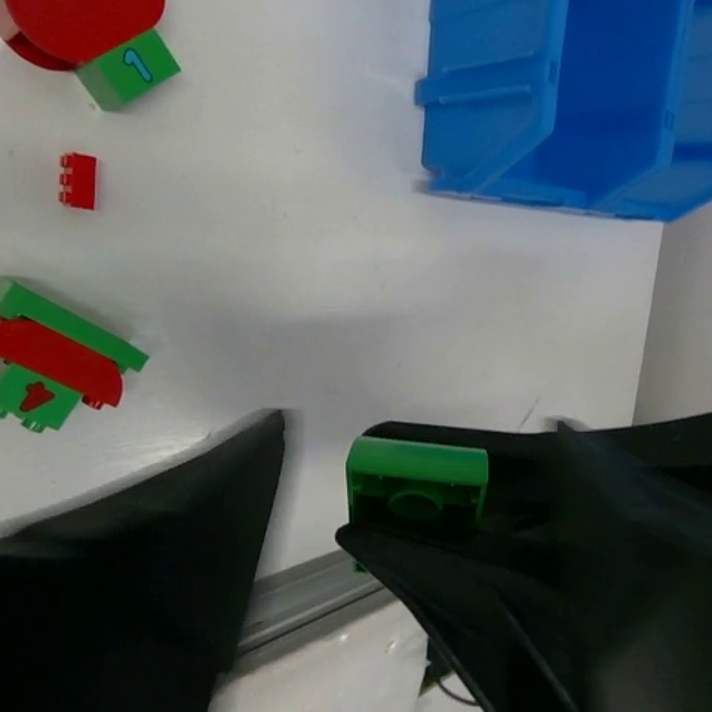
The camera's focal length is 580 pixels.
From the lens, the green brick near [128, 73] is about 10 inches away.
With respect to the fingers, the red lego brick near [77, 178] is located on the left.
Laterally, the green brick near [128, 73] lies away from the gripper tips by 5 inches to the left.
